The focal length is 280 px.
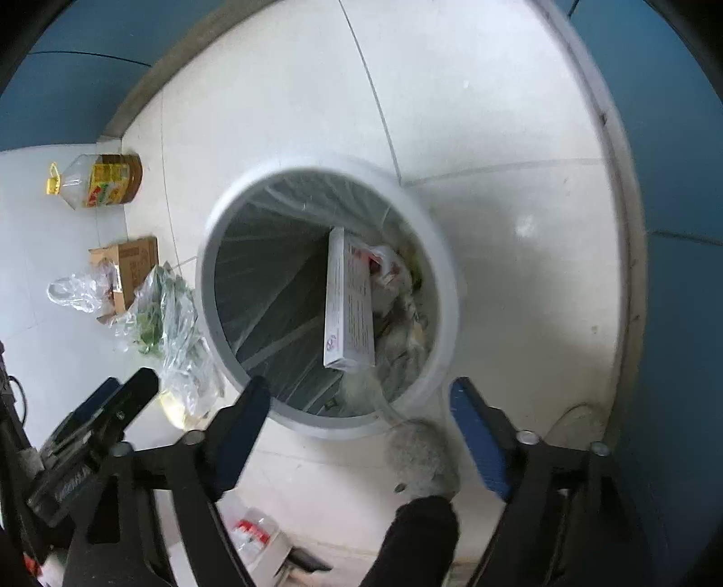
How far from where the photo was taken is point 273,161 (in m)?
0.179

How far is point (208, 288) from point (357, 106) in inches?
14.06

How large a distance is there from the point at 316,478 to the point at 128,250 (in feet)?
2.594

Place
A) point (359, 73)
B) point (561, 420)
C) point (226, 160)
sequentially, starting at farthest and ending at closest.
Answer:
point (226, 160), point (561, 420), point (359, 73)

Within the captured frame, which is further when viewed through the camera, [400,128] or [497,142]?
[400,128]

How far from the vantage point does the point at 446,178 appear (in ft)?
1.192

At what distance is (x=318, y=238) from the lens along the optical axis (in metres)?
0.356

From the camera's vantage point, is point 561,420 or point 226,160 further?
point 226,160

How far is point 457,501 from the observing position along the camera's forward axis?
52.1 centimetres

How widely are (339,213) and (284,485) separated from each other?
2.668ft

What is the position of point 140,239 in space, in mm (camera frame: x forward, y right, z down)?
(572, -585, -179)

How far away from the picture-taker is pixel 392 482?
564 millimetres

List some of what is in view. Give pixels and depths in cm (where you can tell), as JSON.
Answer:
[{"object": "white bin", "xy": [445, 289], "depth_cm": 15.5}, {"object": "plastic bag", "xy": [388, 267]}, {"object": "long white box", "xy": [350, 300]}]

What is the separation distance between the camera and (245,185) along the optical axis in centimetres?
19.9

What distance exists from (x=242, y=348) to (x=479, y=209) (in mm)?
359

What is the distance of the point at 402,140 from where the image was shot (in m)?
0.366

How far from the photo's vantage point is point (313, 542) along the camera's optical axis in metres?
0.830

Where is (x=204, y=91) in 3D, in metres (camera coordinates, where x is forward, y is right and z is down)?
(0.446, -0.368, -0.516)
